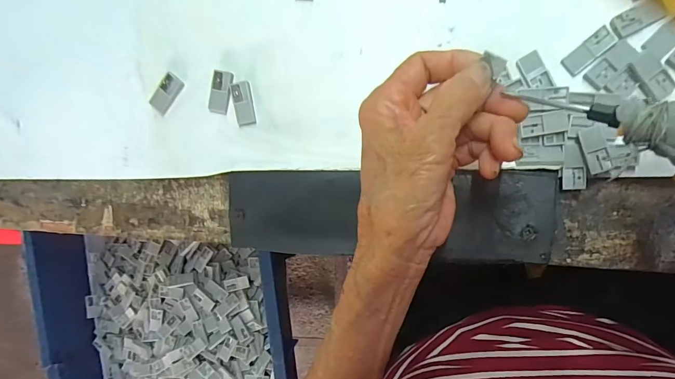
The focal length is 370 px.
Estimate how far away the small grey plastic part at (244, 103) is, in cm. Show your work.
Edges: (238, 81), (248, 126)
Actual size ~ 3.1 cm
Size in pixels = sqrt((248 - 238)**2 + (126 - 81)**2) = 46 px
Distance = focal length * actual size / size in pixels = 370 * 3.1 / 46 = 24.9 cm
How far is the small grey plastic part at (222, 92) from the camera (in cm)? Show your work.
Edges: (224, 71), (216, 113)
Actual size ~ 3.0 cm
Size in pixels = sqrt((224 - 216)**2 + (113 - 71)**2) = 43 px
Distance = focal length * actual size / size in pixels = 370 * 3.0 / 43 = 25.8 cm
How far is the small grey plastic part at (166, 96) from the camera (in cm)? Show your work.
Edges: (177, 76), (154, 109)
Actual size ~ 2.8 cm
Size in pixels = sqrt((177 - 154)**2 + (109 - 76)**2) = 40 px
Distance = focal length * actual size / size in pixels = 370 * 2.8 / 40 = 25.9 cm
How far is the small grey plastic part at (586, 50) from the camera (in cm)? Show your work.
Edges: (565, 69), (611, 30)
Actual size ~ 3.6 cm
Size in pixels = sqrt((611 - 565)**2 + (69 - 30)**2) = 60 px
Distance = focal length * actual size / size in pixels = 370 * 3.6 / 60 = 22.2 cm
